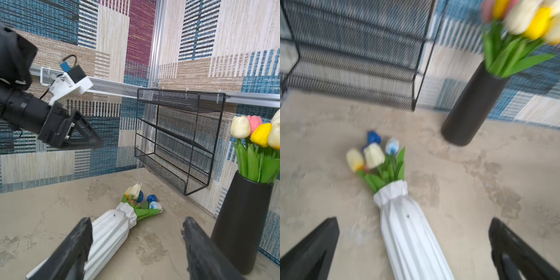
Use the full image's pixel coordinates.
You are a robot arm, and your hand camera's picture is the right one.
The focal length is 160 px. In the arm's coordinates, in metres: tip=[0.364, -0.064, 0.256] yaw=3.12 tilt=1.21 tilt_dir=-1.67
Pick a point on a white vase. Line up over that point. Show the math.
White vase: at (410, 237)
Spot straight below the gripper: (382, 266)
Error right in the image: about 0.036 m
Error up in the image: about 0.028 m
Image right, in the arm's axes = (cos(yaw), sin(yaw)) = (cos(3.12), sin(3.12)) = (-1.000, 0.022)
Image up, in the arm's axes = (-sin(yaw), cos(yaw)) = (-0.022, -1.000)
Move = error right * image right + error up * image up = 0.036 * (-1.000, 0.022) + 0.028 * (-0.022, -1.000) = (-0.037, -0.027) m
Target = tip + move = (0.364, -0.064) + (-0.037, -0.027) = (0.327, -0.091) m
Length of the move = sqrt((-0.037)^2 + (-0.027)^2) = 0.046 m
Lined up before moving (within 0.02 m)? 0.046 >= 0.02, so no
